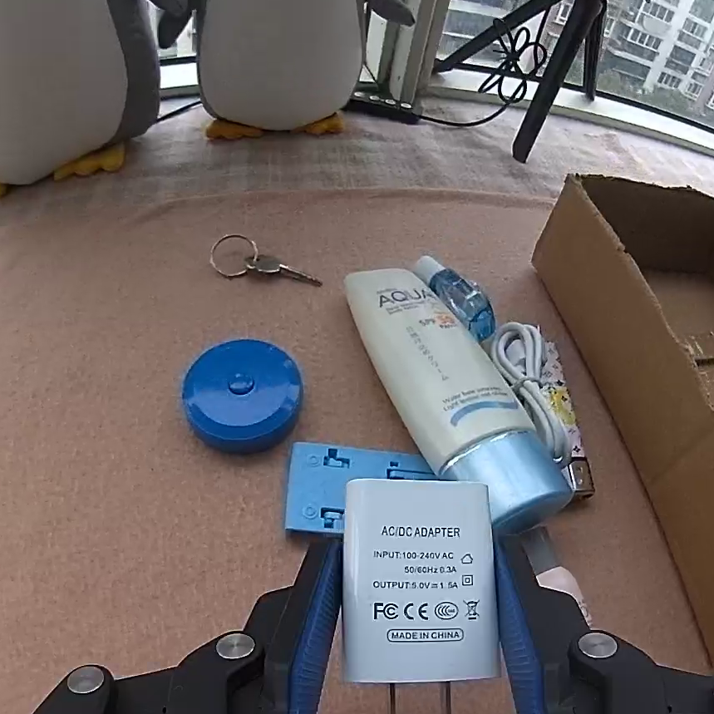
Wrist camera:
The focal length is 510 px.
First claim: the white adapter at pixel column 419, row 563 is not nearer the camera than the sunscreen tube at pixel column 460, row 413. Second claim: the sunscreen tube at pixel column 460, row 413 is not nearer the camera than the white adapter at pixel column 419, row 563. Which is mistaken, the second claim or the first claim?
the first claim
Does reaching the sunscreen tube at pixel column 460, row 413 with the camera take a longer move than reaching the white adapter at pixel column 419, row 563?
yes
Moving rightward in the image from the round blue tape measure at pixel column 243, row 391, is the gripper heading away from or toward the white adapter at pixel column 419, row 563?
toward
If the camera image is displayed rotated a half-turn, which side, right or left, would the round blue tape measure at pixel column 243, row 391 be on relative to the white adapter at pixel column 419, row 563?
right
